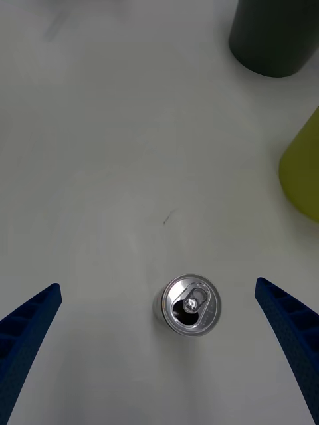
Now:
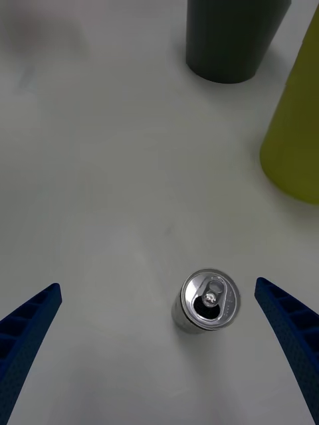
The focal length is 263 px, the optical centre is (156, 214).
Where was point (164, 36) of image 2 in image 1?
[212, 9]
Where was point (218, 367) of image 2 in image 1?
[187, 365]
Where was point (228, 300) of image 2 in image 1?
[208, 310]
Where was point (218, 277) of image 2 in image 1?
[204, 285]
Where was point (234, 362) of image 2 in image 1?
[203, 364]
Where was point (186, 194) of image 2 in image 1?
[195, 188]
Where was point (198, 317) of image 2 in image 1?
[175, 321]
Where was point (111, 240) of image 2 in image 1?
[110, 219]
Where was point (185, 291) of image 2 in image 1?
[169, 292]
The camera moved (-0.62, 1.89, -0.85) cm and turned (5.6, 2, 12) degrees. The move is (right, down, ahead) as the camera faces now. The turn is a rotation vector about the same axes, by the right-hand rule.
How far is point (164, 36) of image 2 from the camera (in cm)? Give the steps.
In image 1: (212, 9)
Lens distortion: too large to triangulate
Estimated depth: about 58.5 cm
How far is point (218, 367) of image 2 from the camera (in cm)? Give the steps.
In image 1: (187, 365)
Lens distortion: small
With the camera's turn undone = (187, 365) rotated by (-5.6, -2, -12) degrees = (215, 390)
Shift in y = 390 - 367 = 23 px
Pixels from centre = 390 - 214 = 176 px
Depth = (focal length * move down - pixels from centre * move ahead) / shift = (263 * 1.89 - 176 * (-0.85)) / 23 = (497.07 - (-149.6)) / 23 = 646.67 / 23 = 28.1 cm
